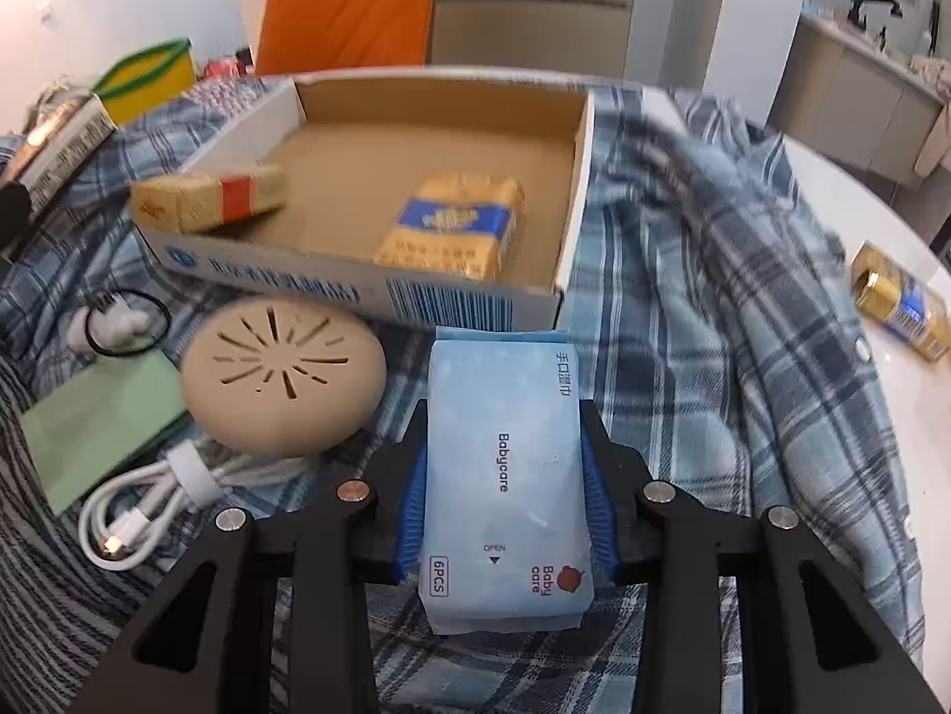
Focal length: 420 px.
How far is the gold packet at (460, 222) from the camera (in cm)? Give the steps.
Real span ≈ 5.5 cm
Edge pixels: (401, 213), (513, 231)
Span in the image = √((513 − 401)² + (231 − 213)²) = 113 px
Distance from the camera = focal length × real span / span in the image = 420 × 5.5 / 113 = 20.4 cm
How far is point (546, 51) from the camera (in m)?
0.899
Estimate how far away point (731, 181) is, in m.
0.209
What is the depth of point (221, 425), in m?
0.110
